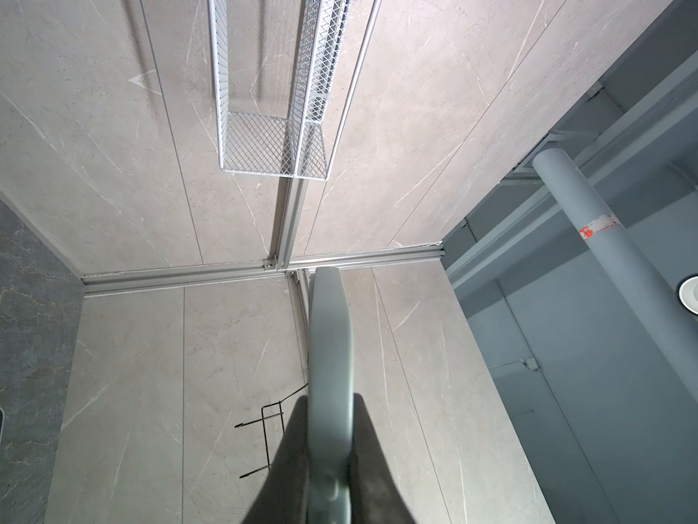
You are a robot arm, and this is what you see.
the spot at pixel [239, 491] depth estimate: 55.9 cm
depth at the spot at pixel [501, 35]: 40.7 cm
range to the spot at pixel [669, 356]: 138.5 cm
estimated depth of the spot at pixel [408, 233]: 84.2 cm
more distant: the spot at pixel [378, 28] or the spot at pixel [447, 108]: the spot at pixel [447, 108]
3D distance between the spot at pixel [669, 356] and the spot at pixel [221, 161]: 192.7 cm
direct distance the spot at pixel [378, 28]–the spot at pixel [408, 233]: 54.2 cm
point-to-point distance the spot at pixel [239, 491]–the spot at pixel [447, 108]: 74.6 cm
